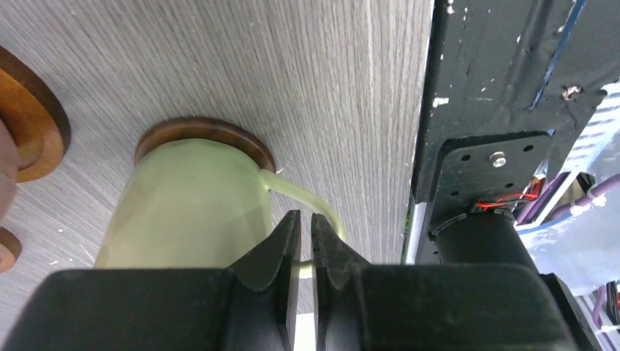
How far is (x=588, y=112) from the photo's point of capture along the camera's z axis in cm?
19.2

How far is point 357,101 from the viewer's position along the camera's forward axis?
0.18m

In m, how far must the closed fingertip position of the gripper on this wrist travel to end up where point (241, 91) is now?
0.08

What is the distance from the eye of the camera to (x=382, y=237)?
30.7 centimetres

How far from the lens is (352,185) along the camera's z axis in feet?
0.79

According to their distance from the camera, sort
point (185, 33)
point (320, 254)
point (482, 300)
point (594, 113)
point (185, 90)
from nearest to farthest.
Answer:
point (482, 300) → point (320, 254) → point (185, 33) → point (185, 90) → point (594, 113)

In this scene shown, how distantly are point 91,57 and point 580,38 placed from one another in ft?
0.79

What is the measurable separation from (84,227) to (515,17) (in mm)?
325

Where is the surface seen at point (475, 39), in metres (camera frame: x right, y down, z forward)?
(0.082, -0.069, 0.155)

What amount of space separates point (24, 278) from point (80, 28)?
312 mm

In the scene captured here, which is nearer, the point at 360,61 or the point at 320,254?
the point at 320,254

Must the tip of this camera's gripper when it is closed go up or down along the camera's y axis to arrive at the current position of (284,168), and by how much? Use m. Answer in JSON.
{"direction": "up", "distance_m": 0.024}

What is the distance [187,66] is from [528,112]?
0.648 feet

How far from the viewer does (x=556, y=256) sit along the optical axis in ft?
1.18

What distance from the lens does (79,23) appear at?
13.7cm

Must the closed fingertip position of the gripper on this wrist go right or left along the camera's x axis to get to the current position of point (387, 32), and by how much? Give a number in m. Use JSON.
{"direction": "right", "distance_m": 0.039}

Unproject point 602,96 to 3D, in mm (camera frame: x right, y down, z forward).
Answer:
(171, -47, 183)

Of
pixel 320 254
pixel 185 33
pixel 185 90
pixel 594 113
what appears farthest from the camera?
pixel 594 113

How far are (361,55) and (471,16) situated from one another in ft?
0.17

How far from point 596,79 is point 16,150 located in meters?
0.32

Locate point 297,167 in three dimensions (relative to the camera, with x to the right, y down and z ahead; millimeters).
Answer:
(-9, -7, 221)

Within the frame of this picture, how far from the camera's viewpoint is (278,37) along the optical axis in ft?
0.49

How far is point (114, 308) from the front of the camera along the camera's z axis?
3.1cm

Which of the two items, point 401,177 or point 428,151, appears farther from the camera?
point 401,177

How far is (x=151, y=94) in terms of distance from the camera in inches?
6.59

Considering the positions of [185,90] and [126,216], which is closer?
[126,216]

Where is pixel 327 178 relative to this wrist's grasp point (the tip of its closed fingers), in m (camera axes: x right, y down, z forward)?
(0.015, -0.017, 0.082)
